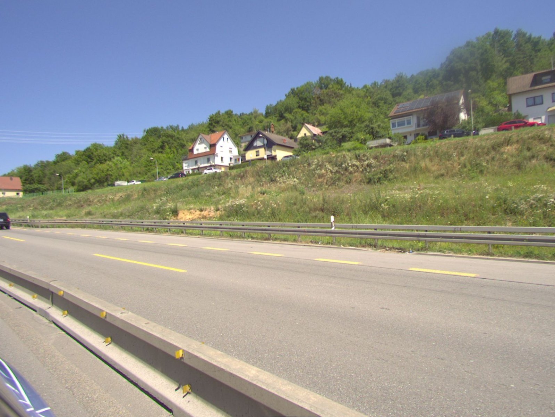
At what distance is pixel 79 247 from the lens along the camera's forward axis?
16456 millimetres

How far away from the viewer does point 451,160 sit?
33.7 metres

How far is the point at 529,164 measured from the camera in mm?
28068

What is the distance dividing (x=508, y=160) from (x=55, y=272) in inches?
1329

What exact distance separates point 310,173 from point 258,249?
91.9 feet

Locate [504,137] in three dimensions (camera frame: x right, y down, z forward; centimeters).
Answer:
(2260, -689, 3362)

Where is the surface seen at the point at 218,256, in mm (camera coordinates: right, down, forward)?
(-2015, 1609, 12047)

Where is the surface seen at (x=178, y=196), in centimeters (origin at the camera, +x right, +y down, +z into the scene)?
(-1450, -169, 5135)

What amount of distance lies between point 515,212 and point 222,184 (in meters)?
38.7

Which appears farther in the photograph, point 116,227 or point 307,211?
point 116,227

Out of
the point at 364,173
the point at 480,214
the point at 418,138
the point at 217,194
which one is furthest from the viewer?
the point at 418,138

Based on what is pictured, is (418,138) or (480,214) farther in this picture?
(418,138)

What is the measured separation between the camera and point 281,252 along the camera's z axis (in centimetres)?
1276

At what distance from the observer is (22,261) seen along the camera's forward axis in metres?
11.8

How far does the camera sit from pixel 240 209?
1016 inches

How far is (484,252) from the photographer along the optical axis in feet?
35.3

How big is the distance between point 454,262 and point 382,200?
9196mm

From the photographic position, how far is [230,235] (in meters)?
23.1

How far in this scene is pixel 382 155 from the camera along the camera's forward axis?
39470 mm

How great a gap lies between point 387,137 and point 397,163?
3528cm

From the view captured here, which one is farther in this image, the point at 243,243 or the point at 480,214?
the point at 243,243

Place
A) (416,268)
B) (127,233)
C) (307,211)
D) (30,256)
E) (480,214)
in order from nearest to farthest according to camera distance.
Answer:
(416,268) < (30,256) < (480,214) < (307,211) < (127,233)

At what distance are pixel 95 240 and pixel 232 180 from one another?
28.1m
